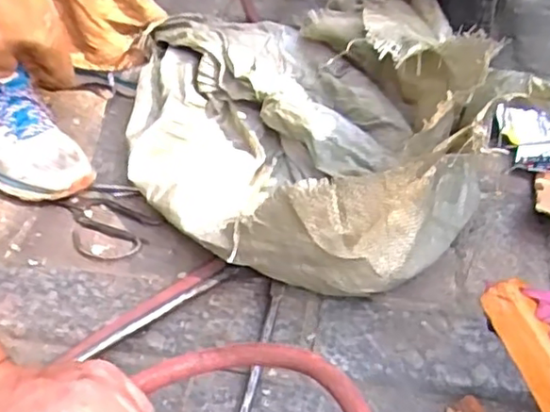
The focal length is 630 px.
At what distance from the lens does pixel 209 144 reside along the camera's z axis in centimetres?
82.1

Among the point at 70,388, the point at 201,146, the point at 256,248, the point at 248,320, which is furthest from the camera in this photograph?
the point at 201,146

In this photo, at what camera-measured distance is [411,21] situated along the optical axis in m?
0.736

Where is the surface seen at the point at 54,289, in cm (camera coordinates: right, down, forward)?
(-23.8, 9.1, 68.9)

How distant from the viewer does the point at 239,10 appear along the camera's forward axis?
3.897ft

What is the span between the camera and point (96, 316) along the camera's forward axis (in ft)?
2.166

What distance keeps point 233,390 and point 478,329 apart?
0.849 ft

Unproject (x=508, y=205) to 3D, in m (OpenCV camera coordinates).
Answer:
(0.295, -0.001, 0.785)

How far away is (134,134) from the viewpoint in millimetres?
765

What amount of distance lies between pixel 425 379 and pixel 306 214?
21.4 centimetres

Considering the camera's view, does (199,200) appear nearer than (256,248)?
No

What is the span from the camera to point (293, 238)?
21.72 inches

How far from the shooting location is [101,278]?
2.300 ft

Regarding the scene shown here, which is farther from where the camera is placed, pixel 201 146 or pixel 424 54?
pixel 201 146

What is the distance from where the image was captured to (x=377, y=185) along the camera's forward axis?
50.6 centimetres

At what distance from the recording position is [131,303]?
2.194 ft

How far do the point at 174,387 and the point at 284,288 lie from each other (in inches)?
5.89

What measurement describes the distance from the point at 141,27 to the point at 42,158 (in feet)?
0.789

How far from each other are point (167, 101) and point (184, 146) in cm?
6.0

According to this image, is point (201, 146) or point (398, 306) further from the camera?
point (201, 146)

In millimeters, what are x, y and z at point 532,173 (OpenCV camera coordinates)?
(338, -43, 815)

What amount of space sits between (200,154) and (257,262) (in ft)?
0.743

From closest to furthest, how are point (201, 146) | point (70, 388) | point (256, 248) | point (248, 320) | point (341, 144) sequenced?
point (70, 388) < point (256, 248) < point (248, 320) < point (341, 144) < point (201, 146)
